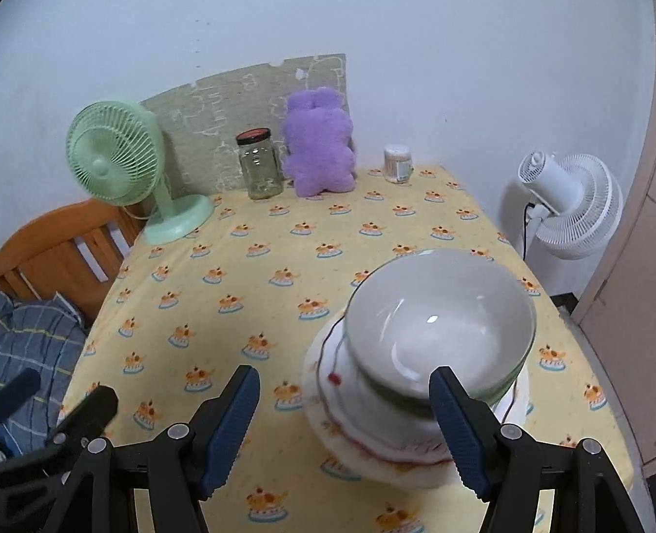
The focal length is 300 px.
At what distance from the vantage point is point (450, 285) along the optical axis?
217mm

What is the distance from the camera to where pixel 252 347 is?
1.104 feet

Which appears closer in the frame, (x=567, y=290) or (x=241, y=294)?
(x=241, y=294)

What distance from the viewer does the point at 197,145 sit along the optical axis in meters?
0.61

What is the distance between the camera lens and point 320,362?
10.05 inches

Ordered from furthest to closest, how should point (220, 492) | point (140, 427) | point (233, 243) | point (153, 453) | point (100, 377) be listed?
point (233, 243)
point (100, 377)
point (140, 427)
point (220, 492)
point (153, 453)

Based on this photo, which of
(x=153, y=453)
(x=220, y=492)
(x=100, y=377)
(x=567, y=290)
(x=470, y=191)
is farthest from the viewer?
(x=567, y=290)

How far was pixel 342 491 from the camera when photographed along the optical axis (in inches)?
8.04

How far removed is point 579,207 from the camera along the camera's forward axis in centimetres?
50.8

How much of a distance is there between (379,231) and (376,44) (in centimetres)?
41.4

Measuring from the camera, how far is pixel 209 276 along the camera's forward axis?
448mm

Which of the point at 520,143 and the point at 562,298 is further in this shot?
the point at 562,298

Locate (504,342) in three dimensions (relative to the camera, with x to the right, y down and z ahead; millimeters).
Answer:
(118, 49, 172)

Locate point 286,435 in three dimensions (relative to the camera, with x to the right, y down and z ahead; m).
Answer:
(-0.042, 0.160, 0.252)

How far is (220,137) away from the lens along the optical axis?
1.984 ft

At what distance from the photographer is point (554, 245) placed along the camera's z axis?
570mm

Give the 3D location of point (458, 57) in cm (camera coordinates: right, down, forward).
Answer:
(28.2, -48.0, 51.0)

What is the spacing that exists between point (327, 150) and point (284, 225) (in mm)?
167

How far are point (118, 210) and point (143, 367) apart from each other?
1.670 ft

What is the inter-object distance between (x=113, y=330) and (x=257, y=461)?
0.32 m

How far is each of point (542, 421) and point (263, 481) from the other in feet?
0.92

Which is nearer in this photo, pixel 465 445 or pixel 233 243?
pixel 465 445

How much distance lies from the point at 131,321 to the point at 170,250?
0.17 metres
